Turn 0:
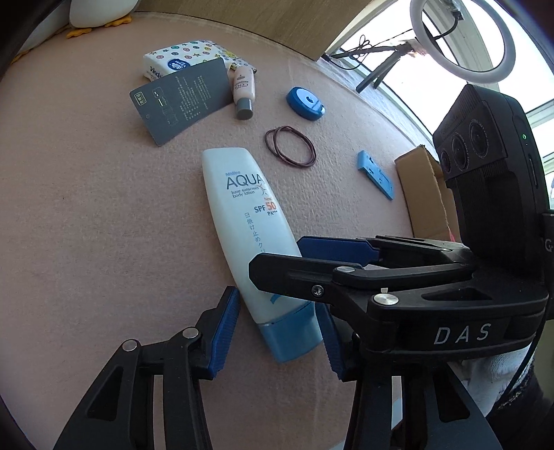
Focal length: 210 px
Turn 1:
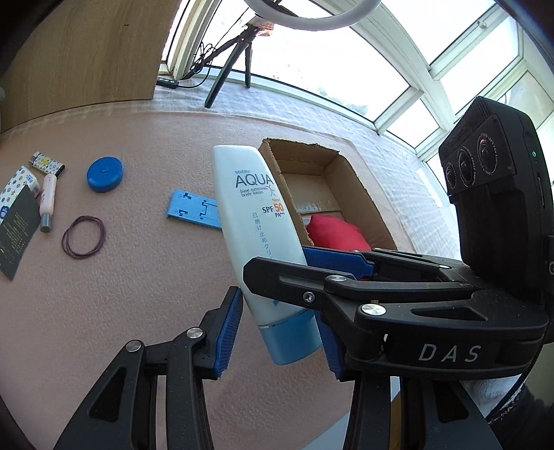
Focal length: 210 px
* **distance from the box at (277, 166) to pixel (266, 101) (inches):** 13.6
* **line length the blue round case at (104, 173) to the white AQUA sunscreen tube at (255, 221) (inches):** 8.4
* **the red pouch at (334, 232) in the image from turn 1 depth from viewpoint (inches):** 10.1
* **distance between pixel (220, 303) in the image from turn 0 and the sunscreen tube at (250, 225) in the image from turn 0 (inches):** 1.8
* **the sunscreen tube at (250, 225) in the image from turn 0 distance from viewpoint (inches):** 4.6
